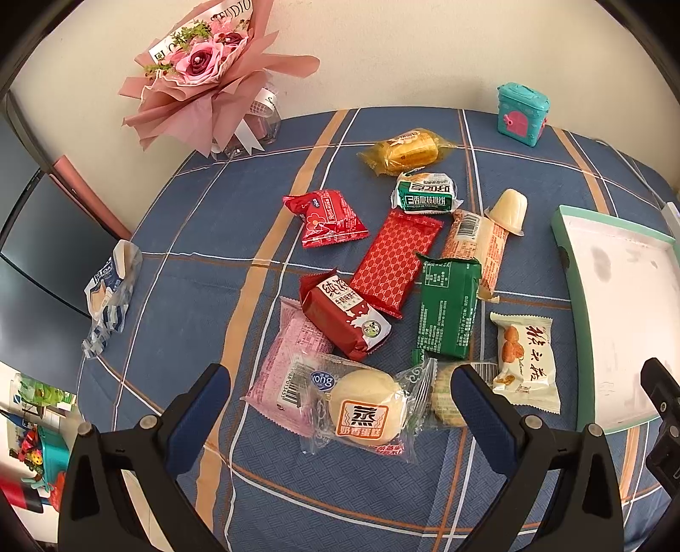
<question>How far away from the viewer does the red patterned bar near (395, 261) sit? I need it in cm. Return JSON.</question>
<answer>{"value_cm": 23.9}</answer>
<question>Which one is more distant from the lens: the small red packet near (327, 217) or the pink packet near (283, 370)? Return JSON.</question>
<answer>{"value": "small red packet"}</answer>
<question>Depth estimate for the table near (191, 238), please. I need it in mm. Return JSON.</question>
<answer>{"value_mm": 352}</answer>
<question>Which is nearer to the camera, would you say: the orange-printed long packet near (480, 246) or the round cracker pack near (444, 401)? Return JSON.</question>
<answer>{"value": "round cracker pack"}</answer>
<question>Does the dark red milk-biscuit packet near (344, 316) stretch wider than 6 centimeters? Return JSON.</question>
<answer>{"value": false}</answer>
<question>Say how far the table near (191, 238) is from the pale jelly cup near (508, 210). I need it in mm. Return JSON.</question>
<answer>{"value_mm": 419}</answer>
